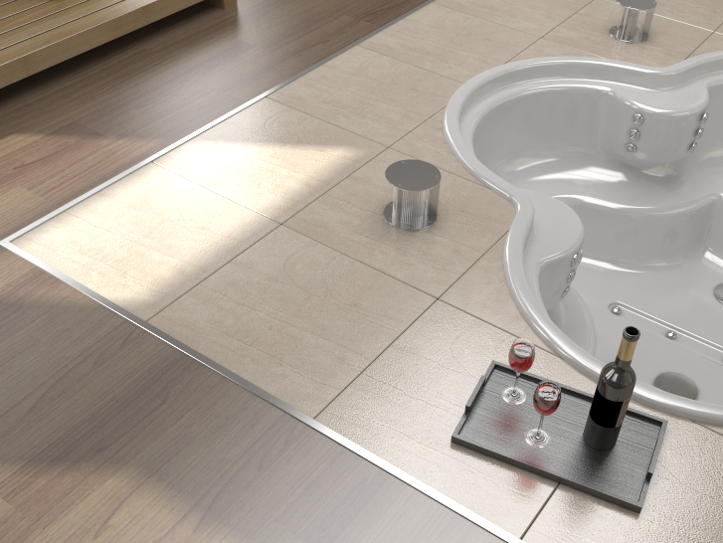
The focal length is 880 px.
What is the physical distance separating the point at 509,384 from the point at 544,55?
5.54ft

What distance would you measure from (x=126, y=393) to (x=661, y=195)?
217 cm

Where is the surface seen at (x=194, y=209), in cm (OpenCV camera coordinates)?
(-45, -17, 243)

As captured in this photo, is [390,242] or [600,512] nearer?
[600,512]

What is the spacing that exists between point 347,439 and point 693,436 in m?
0.74

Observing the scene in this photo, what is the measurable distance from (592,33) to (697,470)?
209 cm

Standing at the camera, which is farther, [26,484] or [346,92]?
[346,92]

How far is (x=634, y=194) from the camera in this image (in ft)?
10.6

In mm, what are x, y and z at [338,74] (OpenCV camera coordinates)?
(-77, -676, 3064)

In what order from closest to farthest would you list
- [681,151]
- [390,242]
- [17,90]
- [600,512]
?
[600,512] < [390,242] < [17,90] < [681,151]

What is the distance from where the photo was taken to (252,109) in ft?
9.38

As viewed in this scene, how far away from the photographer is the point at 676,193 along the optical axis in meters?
3.26

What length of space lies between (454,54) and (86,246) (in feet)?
5.12

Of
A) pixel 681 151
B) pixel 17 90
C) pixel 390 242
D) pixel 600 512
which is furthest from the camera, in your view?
pixel 681 151

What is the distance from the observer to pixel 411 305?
2.14m

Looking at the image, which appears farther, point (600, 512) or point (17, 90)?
point (17, 90)

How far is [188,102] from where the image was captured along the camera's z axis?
9.46 ft

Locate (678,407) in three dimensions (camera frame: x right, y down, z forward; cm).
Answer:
(69, 29, 188)

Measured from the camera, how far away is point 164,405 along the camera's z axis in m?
1.88

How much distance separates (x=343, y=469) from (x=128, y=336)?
624mm

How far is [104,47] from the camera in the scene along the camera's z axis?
317 cm

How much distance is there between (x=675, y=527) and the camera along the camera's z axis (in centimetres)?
166

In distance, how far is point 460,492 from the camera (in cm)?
172
